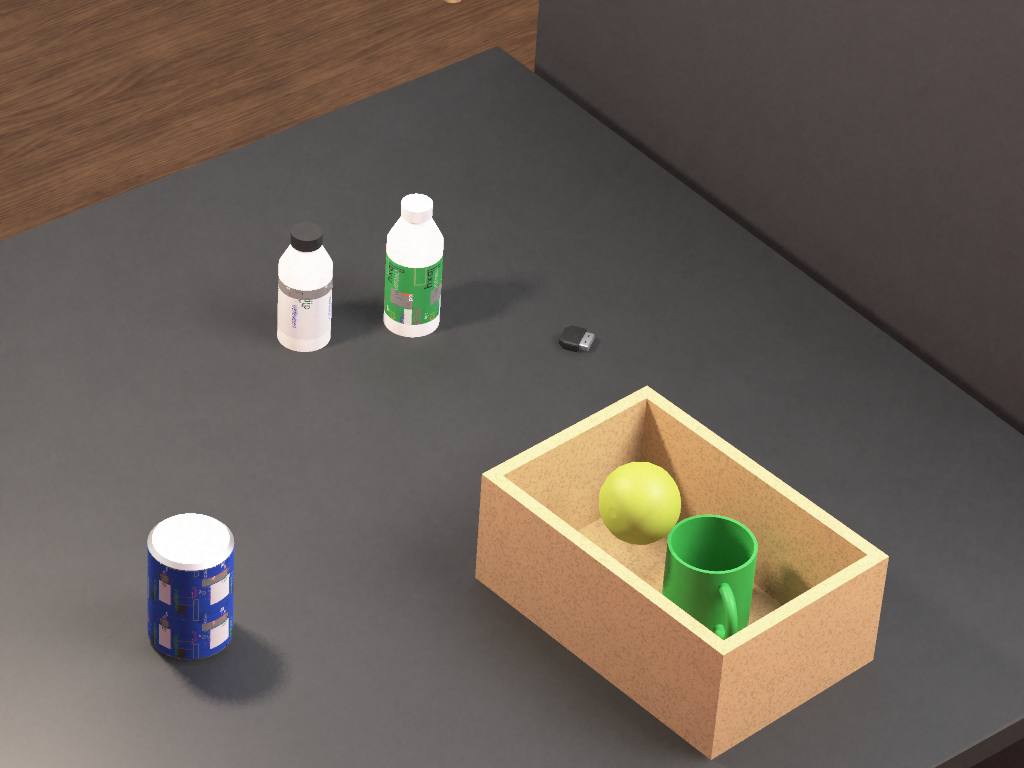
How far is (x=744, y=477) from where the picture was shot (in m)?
3.393

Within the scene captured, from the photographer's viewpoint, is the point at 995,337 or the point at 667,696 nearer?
the point at 667,696

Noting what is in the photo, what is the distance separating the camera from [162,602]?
3293mm

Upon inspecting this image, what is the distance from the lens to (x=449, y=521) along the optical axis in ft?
11.461

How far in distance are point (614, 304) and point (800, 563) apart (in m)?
0.474

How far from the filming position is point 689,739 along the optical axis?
3280 millimetres

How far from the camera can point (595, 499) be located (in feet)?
11.426

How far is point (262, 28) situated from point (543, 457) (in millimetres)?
2035

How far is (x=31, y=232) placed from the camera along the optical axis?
3.803 meters

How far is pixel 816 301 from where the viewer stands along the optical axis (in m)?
3.785

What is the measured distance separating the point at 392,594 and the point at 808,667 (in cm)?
38.0

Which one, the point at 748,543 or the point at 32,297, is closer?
the point at 748,543

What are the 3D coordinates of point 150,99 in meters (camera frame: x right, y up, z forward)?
(-0.484, 0.381, 5.162)

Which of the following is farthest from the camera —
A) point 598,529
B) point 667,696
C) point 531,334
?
point 531,334

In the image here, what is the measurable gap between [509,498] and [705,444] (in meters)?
0.194

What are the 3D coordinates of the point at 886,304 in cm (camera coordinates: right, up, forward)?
(37.3, 7.9, 384.0)

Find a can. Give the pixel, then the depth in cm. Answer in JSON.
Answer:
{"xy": [190, 586], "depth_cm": 327.2}

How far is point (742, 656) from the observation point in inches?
126.61
